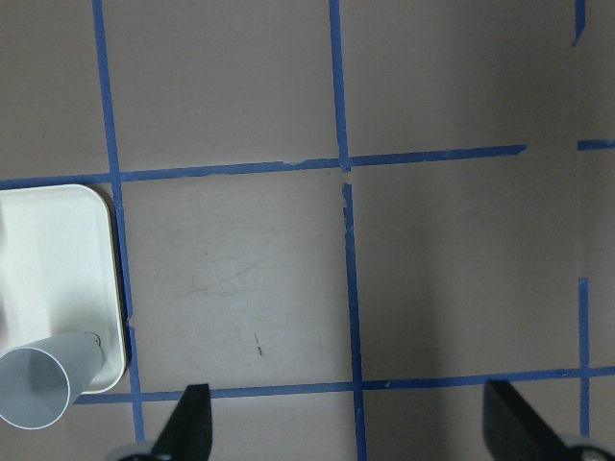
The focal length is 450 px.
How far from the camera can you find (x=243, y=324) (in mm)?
475

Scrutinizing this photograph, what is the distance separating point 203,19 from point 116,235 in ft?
0.783

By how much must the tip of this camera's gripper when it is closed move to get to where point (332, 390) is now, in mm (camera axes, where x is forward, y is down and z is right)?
(319, 113, 11)

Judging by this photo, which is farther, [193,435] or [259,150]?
[259,150]

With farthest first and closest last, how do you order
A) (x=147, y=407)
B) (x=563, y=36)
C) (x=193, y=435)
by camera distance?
(x=147, y=407)
(x=563, y=36)
(x=193, y=435)

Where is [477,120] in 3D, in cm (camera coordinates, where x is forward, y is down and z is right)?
(45.1, -11.3, 16.9)

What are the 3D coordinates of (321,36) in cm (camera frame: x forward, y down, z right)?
(44.6, -19.7, 1.1)

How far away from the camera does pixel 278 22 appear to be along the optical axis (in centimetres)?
44.6

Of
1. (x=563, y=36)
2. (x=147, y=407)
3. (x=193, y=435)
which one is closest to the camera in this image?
(x=193, y=435)

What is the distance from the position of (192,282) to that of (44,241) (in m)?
0.161

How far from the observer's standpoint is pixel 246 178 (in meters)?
0.461

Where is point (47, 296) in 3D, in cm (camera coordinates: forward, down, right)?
(47.3, 6.8, -27.9)

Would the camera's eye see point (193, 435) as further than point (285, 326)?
No

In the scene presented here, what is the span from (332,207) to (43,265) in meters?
0.310

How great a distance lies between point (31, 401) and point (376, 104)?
0.446 meters

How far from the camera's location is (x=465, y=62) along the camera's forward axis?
44.6 centimetres

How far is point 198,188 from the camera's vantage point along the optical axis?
0.462 m

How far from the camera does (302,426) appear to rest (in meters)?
0.483

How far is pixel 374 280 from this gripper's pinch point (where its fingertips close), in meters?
0.312

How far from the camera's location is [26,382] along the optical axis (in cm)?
43.6

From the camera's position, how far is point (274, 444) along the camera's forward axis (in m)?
0.486

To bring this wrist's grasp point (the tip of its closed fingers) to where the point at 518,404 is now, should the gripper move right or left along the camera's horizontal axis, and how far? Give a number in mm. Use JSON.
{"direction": "right", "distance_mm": 47}

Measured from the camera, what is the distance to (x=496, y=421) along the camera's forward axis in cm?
13.5

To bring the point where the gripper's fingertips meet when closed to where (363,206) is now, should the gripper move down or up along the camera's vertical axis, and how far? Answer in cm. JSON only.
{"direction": "up", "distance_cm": 8.5}

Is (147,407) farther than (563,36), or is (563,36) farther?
(147,407)

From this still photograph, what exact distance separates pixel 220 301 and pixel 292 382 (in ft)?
0.385

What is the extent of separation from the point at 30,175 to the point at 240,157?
22.2 cm
